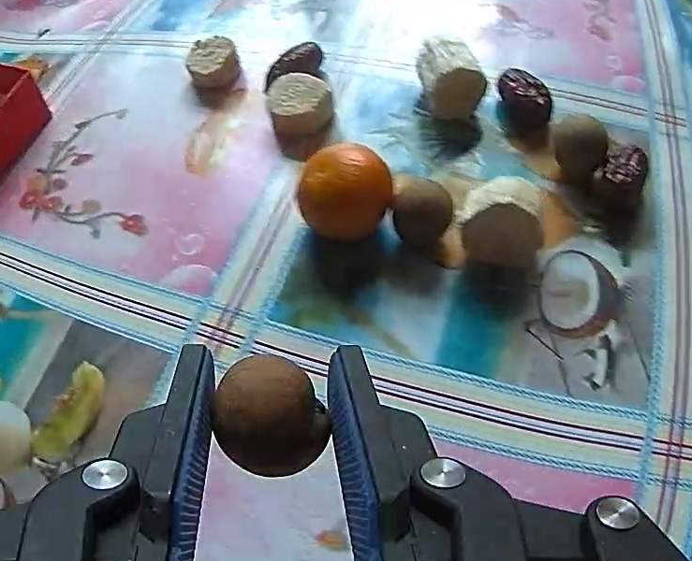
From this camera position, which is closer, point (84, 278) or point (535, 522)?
point (535, 522)

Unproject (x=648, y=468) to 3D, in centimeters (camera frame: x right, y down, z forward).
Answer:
(9.2, 5.8, 15.0)

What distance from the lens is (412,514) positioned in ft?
0.257

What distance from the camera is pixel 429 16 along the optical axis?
27.0 centimetres

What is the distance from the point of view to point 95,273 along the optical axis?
20.3cm

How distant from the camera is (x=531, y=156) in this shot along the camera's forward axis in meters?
0.217

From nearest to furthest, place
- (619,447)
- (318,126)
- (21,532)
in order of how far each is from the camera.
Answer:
(21,532), (619,447), (318,126)

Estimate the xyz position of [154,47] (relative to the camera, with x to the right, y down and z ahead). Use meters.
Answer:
(-0.101, -0.125, 0.279)

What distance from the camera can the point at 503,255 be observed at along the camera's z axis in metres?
0.187

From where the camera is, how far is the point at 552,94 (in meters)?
0.234

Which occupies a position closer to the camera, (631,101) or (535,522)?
(535,522)

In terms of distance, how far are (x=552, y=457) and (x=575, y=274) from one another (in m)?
0.064

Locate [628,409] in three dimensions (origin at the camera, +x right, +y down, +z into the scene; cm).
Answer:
(8.8, 4.1, 16.1)

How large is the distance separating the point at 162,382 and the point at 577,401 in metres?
0.130

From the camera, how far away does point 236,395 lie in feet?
0.353

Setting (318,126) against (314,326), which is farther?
(318,126)

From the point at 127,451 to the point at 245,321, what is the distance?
10.6 centimetres

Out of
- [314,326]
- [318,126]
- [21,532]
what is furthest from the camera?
[318,126]

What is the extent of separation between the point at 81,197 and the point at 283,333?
0.367 ft

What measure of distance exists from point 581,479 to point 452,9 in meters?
0.229

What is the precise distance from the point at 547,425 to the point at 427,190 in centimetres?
8.4

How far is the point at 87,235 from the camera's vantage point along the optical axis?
0.213m

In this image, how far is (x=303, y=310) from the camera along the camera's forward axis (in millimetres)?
189
